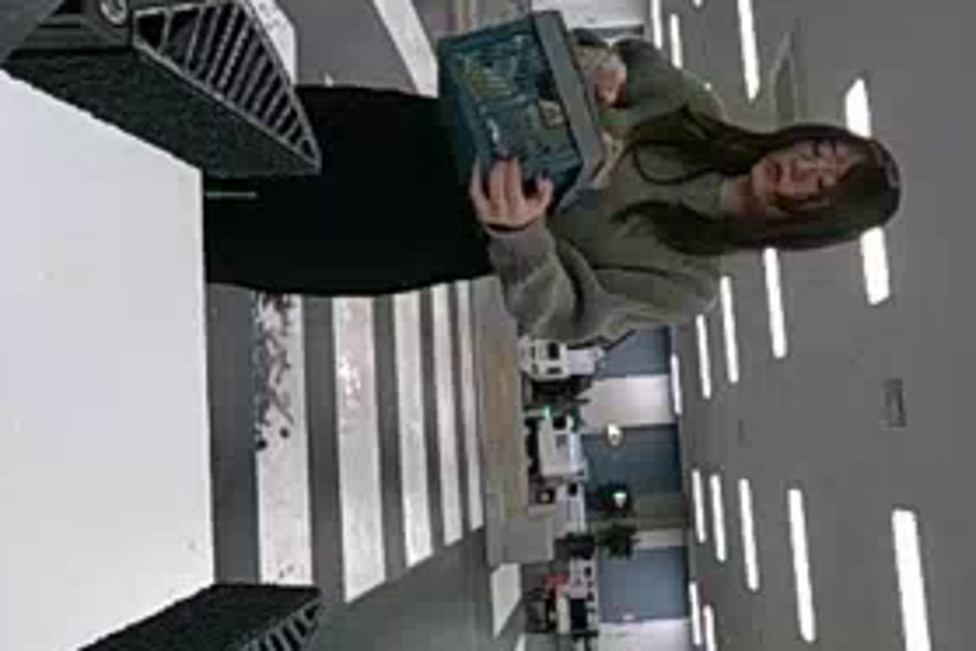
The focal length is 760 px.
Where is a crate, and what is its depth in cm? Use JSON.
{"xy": [515, 89], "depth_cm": 97.4}
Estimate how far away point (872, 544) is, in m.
4.700
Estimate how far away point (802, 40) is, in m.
5.395
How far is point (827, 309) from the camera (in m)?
5.299
